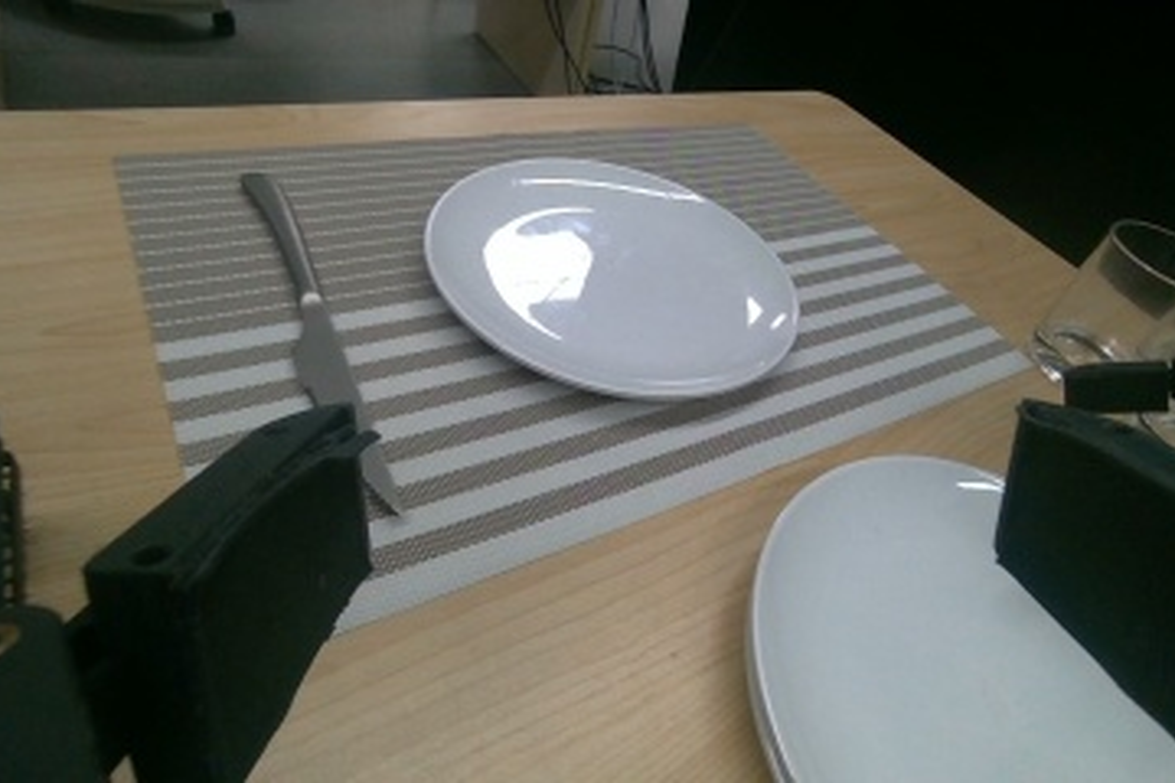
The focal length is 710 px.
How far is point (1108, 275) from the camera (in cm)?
38.7
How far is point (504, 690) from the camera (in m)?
0.227
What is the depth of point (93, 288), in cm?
30.2
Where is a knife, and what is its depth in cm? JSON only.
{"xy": [318, 353], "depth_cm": 30.1}
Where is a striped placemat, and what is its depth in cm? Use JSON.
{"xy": [540, 464], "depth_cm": 29.2}
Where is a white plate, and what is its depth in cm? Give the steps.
Pixel: (602, 269)
Opposite edges: (427, 224), (793, 334)
Size in the image = √((793 - 427)² + (334 - 224)²) = 382 px
True size ≈ 19.8 cm
Depth = focal length · true size / size in the image = 710 · 19.8 / 382 = 36.8 cm
